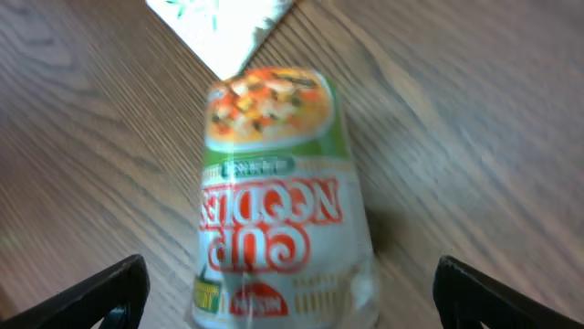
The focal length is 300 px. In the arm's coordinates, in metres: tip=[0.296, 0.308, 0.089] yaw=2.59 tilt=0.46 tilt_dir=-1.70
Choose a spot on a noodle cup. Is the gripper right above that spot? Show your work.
Noodle cup: pixel (274, 192)
Going straight down, the gripper lands at: (295, 259)
Offset right in the picture ~ -0.010 m
Offset up in the picture ~ 0.023 m
Picture right, in the arm's axes = (cos(yaw), sin(yaw)) = (cos(2.59), sin(2.59)) = (-0.852, 0.524)
Picture up, in the arm's axes = (-sin(yaw), cos(yaw)) = (-0.524, -0.852)
Move = offset right * picture right + offset up * picture up = -0.010 * (-0.852, 0.524) + 0.023 * (-0.524, -0.852) = (-0.004, -0.025) m
Target = tip + move = (0.296, 0.308) + (-0.004, -0.025) = (0.292, 0.283) m
Length of the move = sqrt((-0.004)**2 + (-0.025)**2) = 0.025 m
Lined up (within 0.02 m)? 0.025 >= 0.02, so no
